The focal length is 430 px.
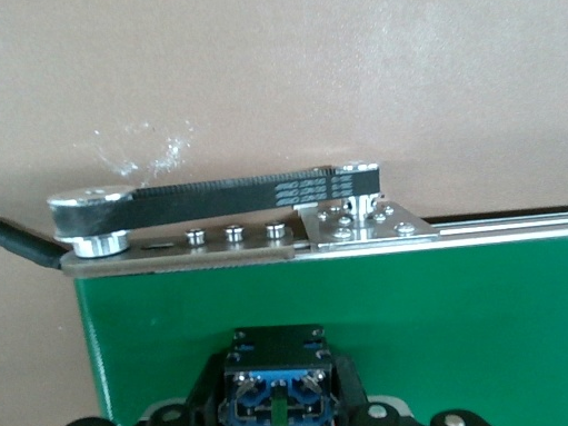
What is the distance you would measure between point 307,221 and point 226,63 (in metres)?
0.08

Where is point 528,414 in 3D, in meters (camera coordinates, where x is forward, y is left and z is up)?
(0.172, -0.102, -0.084)

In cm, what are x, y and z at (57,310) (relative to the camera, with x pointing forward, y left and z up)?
(22.4, 11.5, -5.0)

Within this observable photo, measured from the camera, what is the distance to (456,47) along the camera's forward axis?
206 mm

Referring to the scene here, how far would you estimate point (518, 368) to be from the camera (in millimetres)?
167

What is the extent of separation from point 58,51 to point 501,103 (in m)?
0.21

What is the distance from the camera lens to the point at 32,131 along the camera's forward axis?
0.20 metres

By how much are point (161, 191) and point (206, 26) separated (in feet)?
0.29

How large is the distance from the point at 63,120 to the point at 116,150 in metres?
0.03

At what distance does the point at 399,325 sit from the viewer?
0.527 feet

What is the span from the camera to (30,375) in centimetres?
23.1

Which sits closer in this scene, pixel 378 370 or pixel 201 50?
pixel 378 370

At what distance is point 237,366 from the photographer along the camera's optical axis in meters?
0.14

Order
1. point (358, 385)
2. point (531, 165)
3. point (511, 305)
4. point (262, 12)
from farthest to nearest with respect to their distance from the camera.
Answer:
point (531, 165) → point (262, 12) → point (511, 305) → point (358, 385)

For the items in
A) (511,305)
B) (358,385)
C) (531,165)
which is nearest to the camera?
(358,385)

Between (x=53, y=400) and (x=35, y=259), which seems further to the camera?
(x=53, y=400)

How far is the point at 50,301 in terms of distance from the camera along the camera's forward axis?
0.730 feet

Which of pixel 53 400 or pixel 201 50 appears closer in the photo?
pixel 201 50

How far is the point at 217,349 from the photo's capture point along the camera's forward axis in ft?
0.53

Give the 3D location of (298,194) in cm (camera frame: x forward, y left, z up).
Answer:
(17.1, -0.6, 0.7)

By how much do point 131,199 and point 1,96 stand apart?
101 millimetres

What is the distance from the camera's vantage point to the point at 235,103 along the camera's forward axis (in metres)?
0.21

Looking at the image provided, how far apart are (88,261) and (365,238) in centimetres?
9.9
